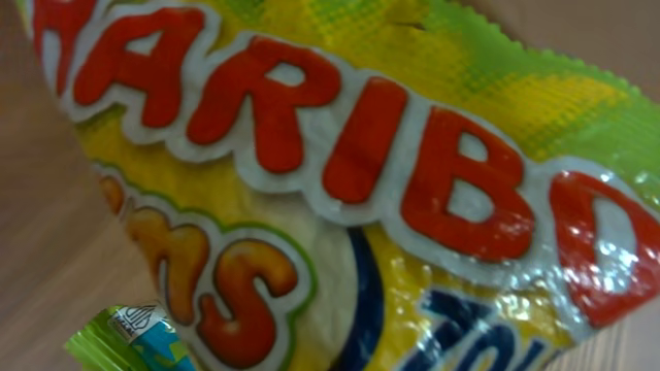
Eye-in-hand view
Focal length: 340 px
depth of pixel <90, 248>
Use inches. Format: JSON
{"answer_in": 6.9}

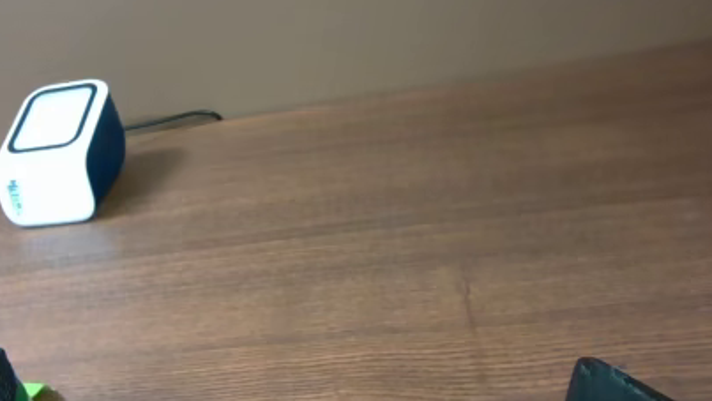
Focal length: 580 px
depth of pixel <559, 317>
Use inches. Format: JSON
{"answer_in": 12.8}

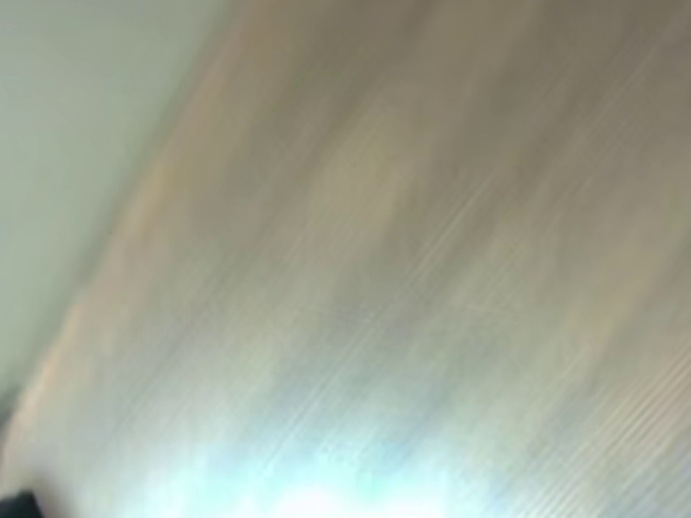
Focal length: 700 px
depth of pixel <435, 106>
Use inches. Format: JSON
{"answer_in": 15.8}

